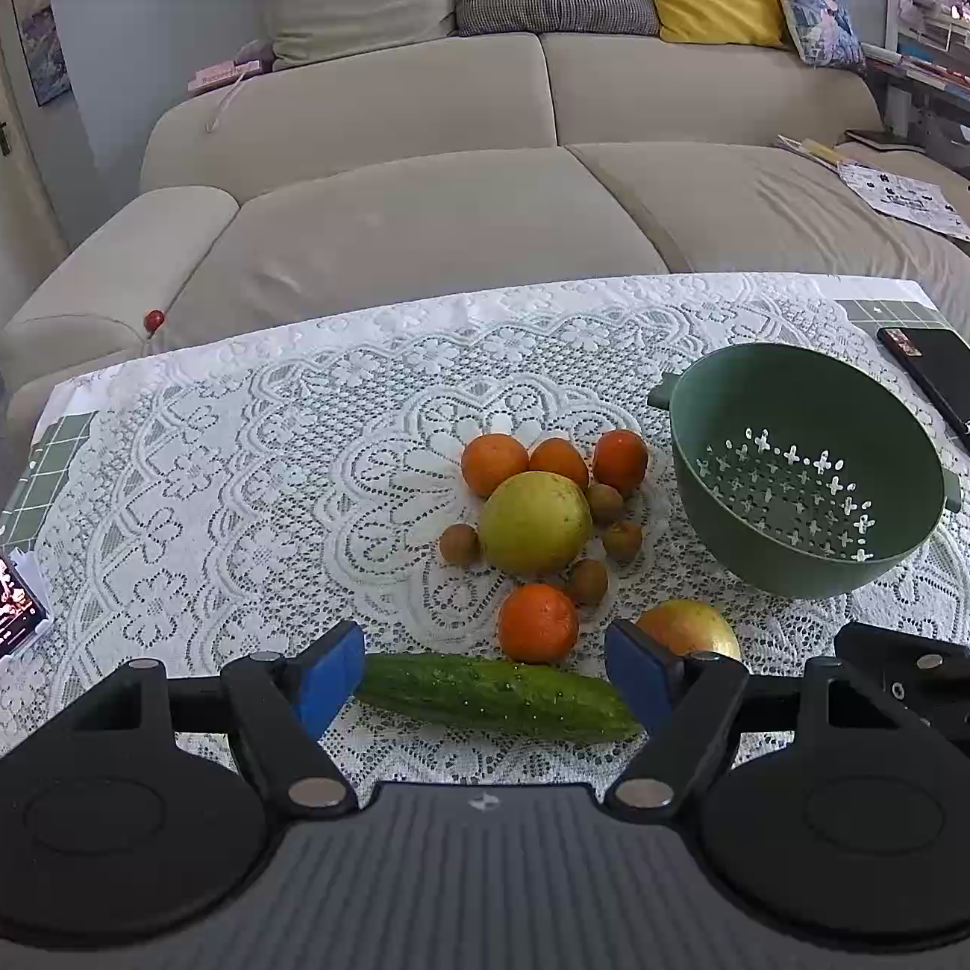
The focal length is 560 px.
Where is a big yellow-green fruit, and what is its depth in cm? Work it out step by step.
Location: (534, 522)
Endpoints: (480, 542), (588, 506)
Span in the image = sqrt((588 - 480)**2 + (542 - 506)**2) = 114 px
Real span ~ 6.8 cm
Depth = focal length * real span / span in the image = 560 * 6.8 / 114 = 33.4 cm
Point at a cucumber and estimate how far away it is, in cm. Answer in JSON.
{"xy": [498, 696], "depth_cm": 26.8}
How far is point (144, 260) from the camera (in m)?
0.764
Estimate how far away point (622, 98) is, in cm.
100.6
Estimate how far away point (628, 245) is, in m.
0.688
